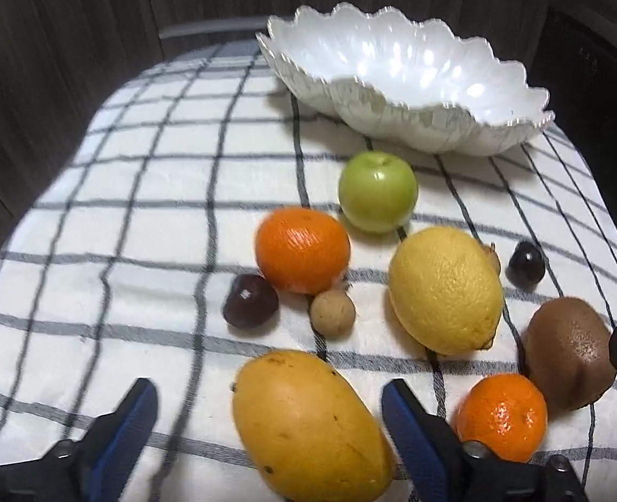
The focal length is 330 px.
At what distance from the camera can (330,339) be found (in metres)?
0.159

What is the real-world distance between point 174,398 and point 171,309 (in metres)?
0.049

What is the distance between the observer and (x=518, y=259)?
0.182 m

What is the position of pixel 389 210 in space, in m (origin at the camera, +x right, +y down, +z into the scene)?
(0.045, -0.023, 0.179)

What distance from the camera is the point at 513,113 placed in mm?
280

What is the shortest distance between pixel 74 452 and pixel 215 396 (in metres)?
0.088

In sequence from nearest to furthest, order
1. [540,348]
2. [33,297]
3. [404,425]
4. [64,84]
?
[404,425] < [540,348] < [33,297] < [64,84]

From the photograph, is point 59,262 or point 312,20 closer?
point 59,262

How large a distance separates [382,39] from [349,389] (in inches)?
16.06

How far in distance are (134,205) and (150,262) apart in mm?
57

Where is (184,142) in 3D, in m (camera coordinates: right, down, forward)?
(-0.102, -0.095, 0.256)

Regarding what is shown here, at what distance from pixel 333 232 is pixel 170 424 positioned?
0.120 meters

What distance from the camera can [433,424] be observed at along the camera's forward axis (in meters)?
0.080

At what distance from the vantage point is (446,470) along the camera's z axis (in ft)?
0.205

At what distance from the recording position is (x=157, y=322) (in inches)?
6.25

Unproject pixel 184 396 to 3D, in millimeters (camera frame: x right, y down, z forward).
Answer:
(-58, 68, 137)

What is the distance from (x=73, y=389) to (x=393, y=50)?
1.513 feet

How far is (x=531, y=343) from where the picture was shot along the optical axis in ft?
0.474

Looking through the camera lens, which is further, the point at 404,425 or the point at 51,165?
the point at 51,165

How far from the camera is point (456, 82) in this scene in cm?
33.4

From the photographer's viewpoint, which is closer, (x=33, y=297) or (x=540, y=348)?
(x=540, y=348)

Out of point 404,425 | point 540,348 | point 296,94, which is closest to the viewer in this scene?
point 404,425

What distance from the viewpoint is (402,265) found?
0.144 meters
